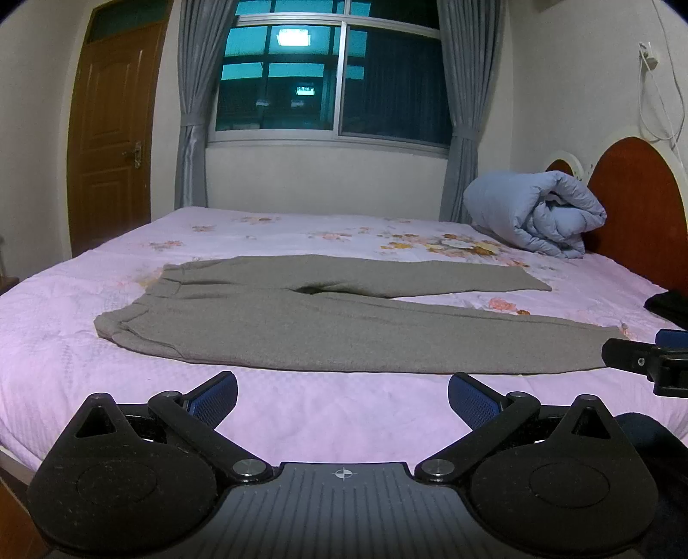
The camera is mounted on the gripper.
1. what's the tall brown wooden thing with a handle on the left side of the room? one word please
door
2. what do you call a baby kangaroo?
a joey
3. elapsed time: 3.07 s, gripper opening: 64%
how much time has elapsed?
3.07 s
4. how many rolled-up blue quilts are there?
there is one rolled-up blue quilt.
5. What distance is the pants at <344, 327> from the camera at?
The camera is 0.427 m from the pants at <344, 327>.
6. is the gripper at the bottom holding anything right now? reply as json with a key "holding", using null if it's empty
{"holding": null}
